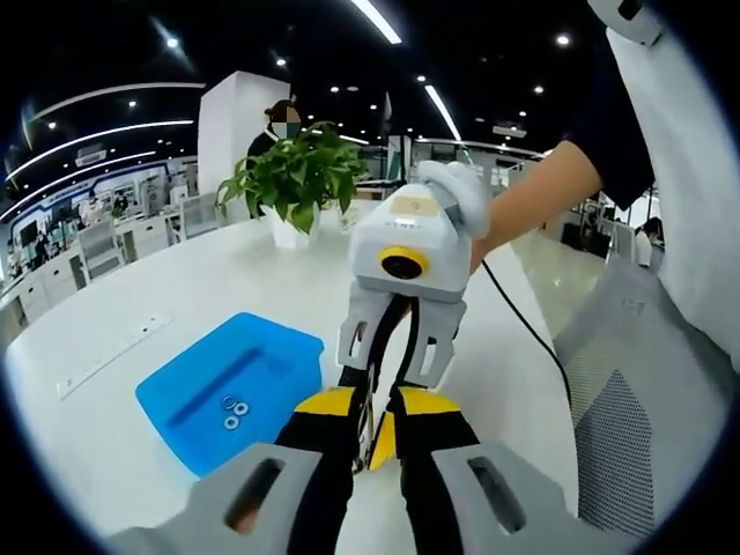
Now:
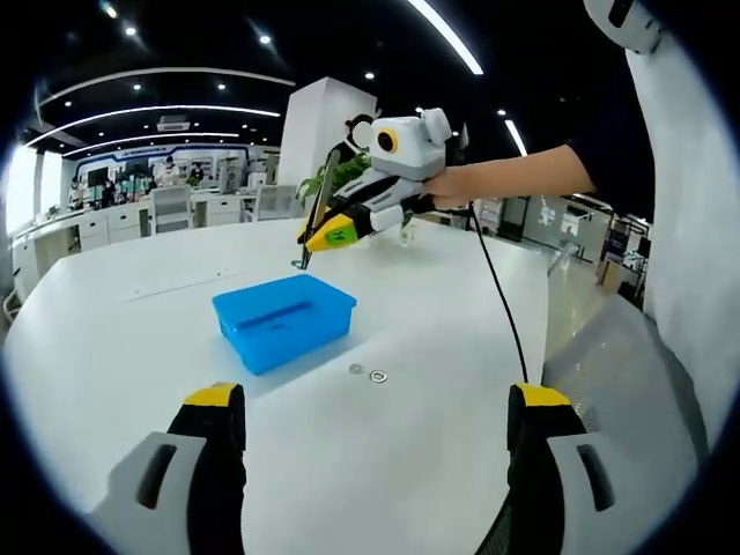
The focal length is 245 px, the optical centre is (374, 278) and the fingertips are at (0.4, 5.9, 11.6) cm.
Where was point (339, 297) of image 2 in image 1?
[298, 340]
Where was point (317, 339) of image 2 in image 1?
[283, 407]
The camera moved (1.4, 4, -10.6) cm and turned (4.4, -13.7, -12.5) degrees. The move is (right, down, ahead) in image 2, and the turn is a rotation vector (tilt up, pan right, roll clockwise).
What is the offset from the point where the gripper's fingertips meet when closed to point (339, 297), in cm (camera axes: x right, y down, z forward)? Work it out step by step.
Same point in image 1: (298, 340)
Lens distortion: small
Without the rotation = (298, 340) rotated by (-4.4, 13.7, 12.5) degrees = (345, 345)
Parallax in y = 345 - 297 = 48 px
Pixels from centre = 345 - 278 = 67 px
Depth = (focal length · move down - pixels from centre · move ahead) / parallax = (245 · 4 - 67 · (-10.6)) / 48 = (980 - (-710.2)) / 48 = 1690.2 / 48 = 35.2 cm
Right of the camera ≈ -5.2 cm
Down from the camera ≈ 2.8 cm
From the fingertips = (right, down, depth) - fingertips = (-5.2, 2.8, 35.2) - (0.4, 5.9, 11.6) = (-5.6, -3.1, 23.6) cm
Between the fingers? no
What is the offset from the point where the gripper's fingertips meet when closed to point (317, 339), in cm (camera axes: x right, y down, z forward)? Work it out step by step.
Same point in image 1: (283, 407)
Lens distortion: too large to triangulate
Depth by eye ≈ 29.3 cm
Right of the camera ≈ -7.2 cm
Down from the camera ≈ 7.7 cm
From the fingertips = (right, down, depth) - fingertips = (-7.2, 7.7, 29.3) - (0.4, 5.9, 11.6) = (-7.6, 1.8, 17.7) cm
Between the fingers? no
